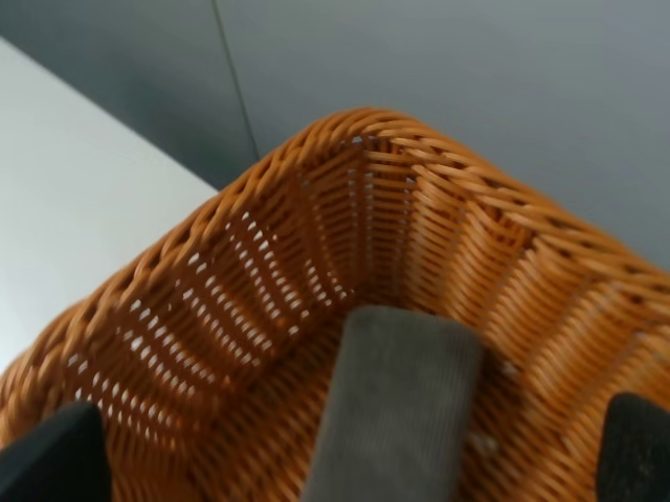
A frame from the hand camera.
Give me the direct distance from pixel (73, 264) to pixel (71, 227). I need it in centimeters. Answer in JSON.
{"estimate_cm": 2.4}
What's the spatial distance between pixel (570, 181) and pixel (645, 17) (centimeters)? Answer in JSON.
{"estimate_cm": 10.4}
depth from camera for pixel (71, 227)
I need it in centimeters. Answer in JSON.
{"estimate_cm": 35.6}
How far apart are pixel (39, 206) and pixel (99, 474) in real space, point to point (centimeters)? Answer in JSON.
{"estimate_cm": 29.1}
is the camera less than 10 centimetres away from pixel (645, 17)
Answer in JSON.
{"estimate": false}
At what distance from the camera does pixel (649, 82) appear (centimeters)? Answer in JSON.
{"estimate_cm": 30.6}
